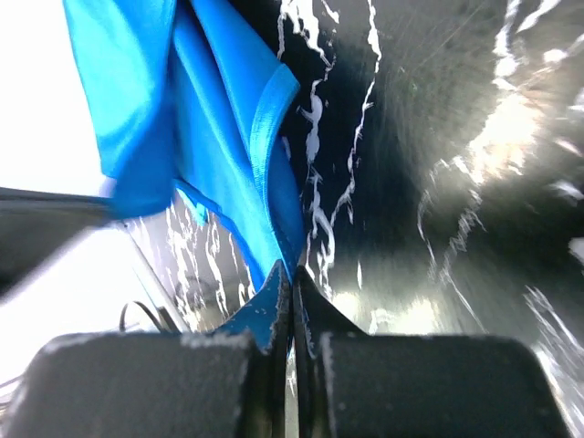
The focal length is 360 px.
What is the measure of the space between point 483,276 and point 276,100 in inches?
3.62

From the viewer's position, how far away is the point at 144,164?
0.22m

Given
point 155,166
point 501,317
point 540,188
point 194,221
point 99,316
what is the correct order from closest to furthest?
1. point 540,188
2. point 501,317
3. point 155,166
4. point 194,221
5. point 99,316

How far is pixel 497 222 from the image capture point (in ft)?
0.34

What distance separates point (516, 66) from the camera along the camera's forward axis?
0.288ft

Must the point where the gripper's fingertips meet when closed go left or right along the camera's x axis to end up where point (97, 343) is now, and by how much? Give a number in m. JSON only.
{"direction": "left", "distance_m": 0.017}

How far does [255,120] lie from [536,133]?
8.8 centimetres

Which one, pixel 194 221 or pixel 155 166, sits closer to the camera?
pixel 155 166

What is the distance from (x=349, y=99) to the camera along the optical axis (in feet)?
0.44

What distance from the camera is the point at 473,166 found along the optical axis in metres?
0.10

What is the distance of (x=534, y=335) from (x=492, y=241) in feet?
0.10

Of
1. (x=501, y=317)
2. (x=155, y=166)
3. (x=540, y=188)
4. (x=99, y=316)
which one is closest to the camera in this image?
(x=540, y=188)

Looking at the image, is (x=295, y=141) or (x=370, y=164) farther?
(x=295, y=141)

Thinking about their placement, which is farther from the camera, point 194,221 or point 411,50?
point 194,221

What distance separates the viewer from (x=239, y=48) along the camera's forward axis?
0.14 metres

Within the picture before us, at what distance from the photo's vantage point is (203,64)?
159 mm

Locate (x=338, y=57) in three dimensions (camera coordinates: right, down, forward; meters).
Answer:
(0.016, -0.061, 0.131)

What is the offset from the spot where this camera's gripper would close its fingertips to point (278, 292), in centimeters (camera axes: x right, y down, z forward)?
(-0.3, 0.1, -4.2)

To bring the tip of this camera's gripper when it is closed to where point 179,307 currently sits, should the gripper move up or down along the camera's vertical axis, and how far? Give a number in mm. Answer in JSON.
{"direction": "down", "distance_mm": 93}

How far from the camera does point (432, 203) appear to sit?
0.12 metres

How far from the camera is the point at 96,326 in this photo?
2.498ft

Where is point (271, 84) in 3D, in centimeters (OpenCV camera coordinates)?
(-0.9, -5.2, 13.4)

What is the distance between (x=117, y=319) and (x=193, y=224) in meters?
0.60

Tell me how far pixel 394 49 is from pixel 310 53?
0.04m

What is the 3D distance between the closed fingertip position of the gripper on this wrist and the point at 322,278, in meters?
0.04

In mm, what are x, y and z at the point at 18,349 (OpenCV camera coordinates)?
(-526, 240, 671)

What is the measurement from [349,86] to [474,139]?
0.167 ft
